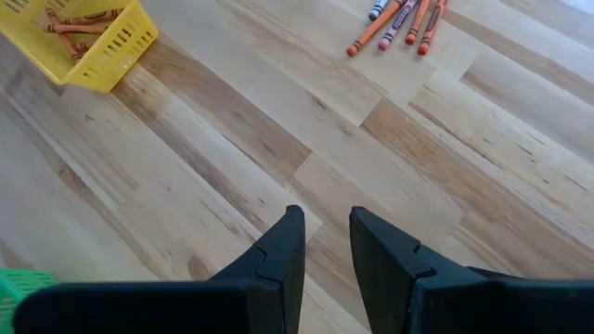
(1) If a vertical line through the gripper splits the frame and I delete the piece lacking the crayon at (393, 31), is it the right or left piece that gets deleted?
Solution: left
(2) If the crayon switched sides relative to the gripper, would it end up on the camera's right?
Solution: no
